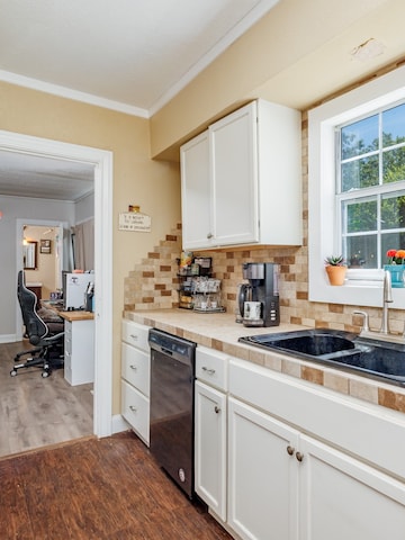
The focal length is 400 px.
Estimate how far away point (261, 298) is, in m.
2.230
